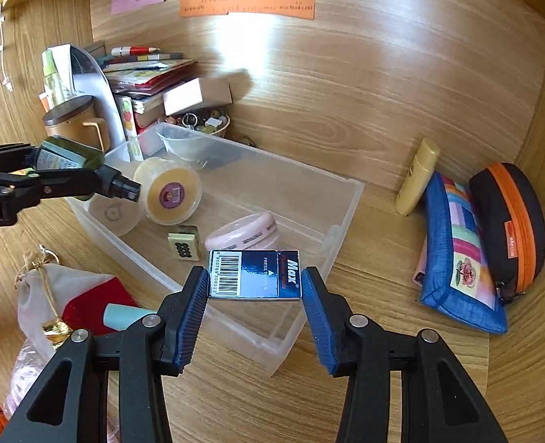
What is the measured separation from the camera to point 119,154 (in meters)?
0.231

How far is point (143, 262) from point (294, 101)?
269mm

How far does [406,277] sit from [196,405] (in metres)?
0.225

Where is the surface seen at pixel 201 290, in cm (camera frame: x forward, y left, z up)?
(10.0, 3.0, -3.0)

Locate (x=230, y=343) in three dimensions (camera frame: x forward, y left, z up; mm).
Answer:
(156, 28, -85)

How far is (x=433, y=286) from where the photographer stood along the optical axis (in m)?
0.166

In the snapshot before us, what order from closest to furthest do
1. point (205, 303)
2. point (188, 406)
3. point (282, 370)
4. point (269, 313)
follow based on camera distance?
point (205, 303) < point (188, 406) < point (282, 370) < point (269, 313)

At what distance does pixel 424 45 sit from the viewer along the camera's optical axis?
0.610ft

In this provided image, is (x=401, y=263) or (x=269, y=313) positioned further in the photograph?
(x=401, y=263)

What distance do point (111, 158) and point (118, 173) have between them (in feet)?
0.381

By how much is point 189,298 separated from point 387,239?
242mm

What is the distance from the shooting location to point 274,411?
14.0 cm

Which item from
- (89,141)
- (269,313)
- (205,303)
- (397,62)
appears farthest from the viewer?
(89,141)

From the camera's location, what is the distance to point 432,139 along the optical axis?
25.5 cm

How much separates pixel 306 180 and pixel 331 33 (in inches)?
7.23

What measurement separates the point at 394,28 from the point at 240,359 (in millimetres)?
356

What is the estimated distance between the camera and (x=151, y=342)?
0.065 meters

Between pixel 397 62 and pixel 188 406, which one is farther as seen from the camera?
pixel 397 62

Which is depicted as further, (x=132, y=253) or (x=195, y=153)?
(x=195, y=153)

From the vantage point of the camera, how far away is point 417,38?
0.184 metres

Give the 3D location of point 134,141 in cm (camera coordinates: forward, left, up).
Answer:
(24.5, 15.8, 9.2)

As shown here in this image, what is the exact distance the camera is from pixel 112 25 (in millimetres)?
281

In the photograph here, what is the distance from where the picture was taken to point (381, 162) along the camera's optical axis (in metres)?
0.306
